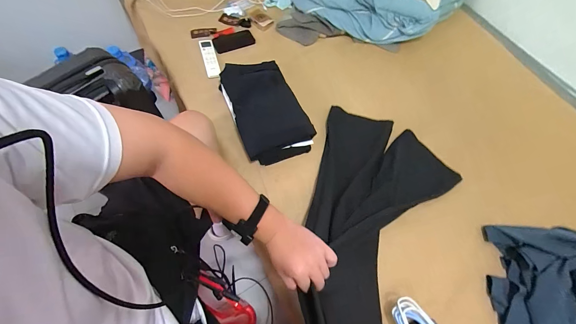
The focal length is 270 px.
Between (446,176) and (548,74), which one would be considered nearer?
(446,176)

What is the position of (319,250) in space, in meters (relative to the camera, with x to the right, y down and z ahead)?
(0.056, 0.156, 0.479)

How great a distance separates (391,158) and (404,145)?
6.8 centimetres

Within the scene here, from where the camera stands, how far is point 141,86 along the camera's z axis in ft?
2.580

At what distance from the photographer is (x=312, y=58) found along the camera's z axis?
95.5cm

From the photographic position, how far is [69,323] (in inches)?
9.52

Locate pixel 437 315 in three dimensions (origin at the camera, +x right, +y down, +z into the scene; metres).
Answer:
(0.337, 0.347, 0.607)

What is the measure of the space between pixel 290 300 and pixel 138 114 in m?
0.507

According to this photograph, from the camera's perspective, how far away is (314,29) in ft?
3.200

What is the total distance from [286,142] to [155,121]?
374 mm

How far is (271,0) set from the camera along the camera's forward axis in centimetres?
102.3

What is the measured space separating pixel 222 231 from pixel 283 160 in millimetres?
415

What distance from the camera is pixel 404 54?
0.979 m

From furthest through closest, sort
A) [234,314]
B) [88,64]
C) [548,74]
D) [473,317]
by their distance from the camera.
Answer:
[548,74]
[234,314]
[88,64]
[473,317]

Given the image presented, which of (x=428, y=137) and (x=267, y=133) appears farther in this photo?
(x=428, y=137)

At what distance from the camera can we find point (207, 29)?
966 millimetres

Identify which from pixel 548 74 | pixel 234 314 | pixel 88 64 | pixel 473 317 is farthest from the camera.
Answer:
pixel 548 74

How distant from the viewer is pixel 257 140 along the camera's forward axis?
711mm

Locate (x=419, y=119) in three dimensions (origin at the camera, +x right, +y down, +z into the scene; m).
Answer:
(0.419, -0.136, 0.861)

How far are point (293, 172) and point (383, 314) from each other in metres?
0.401

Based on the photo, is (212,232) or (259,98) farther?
(212,232)

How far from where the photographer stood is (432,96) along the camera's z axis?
896 mm

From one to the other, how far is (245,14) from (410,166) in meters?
0.799
